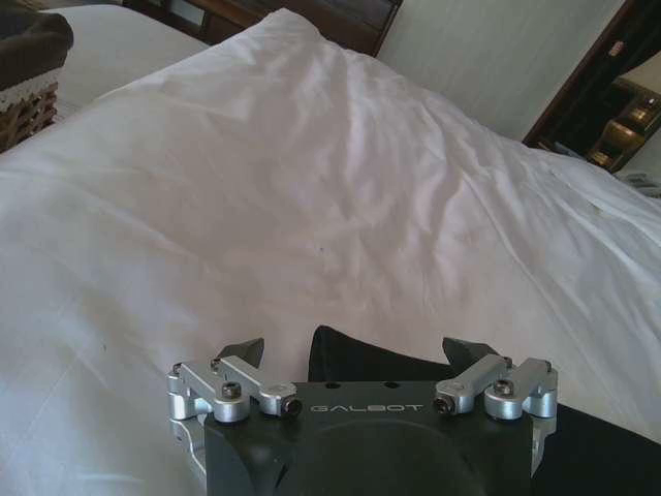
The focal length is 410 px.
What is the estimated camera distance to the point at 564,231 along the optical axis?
2.291 feet

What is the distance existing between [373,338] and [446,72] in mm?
3516

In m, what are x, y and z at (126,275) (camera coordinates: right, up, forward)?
(-0.099, -0.010, 0.196)

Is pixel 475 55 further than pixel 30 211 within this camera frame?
Yes

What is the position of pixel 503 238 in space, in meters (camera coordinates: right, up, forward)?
(0.225, 0.021, 0.535)

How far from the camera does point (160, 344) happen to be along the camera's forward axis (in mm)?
184

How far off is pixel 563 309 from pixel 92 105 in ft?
1.559

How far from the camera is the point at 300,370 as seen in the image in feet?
0.741

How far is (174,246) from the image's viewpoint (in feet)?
0.750

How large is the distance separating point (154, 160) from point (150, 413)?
175 mm

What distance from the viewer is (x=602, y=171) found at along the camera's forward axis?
1.437 meters

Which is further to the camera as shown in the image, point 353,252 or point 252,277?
point 353,252

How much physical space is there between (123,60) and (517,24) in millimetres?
3176

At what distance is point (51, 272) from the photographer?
17.4cm

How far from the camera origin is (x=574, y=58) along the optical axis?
126.75 inches

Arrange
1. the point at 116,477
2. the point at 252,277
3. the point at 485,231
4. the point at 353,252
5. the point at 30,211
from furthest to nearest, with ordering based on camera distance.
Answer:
the point at 485,231 > the point at 353,252 > the point at 252,277 > the point at 30,211 > the point at 116,477

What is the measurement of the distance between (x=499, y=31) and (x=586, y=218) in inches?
112.32

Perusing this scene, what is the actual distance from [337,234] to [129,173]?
0.178 metres

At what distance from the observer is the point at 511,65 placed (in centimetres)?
326.6

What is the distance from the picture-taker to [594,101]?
127.13 inches

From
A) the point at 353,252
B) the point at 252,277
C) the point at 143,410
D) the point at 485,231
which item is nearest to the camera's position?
the point at 143,410

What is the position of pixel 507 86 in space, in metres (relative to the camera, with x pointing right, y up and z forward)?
(1.450, 1.387, 3.354)
